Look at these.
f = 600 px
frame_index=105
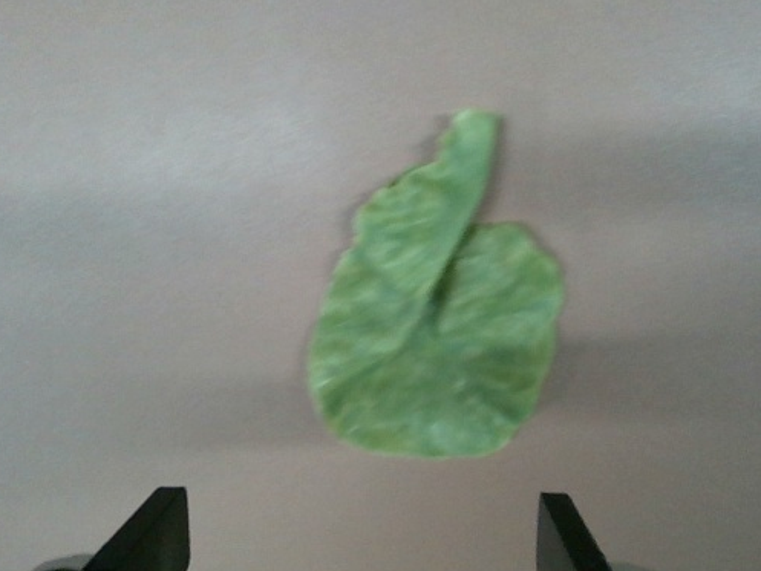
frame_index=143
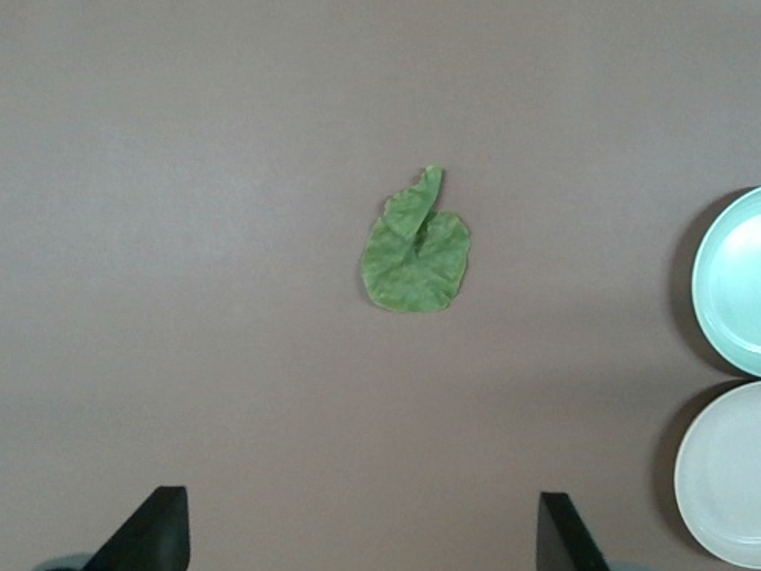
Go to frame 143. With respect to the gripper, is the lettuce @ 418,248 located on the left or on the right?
Easy: right.
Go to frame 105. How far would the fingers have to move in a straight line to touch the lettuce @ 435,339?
Looks like 4.0 inches.
